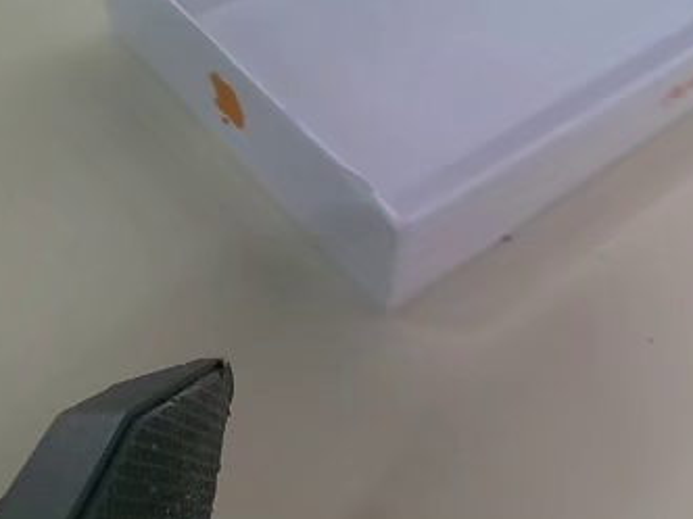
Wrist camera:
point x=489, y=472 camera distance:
14cm
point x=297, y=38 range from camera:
20cm
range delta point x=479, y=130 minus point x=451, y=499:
6cm
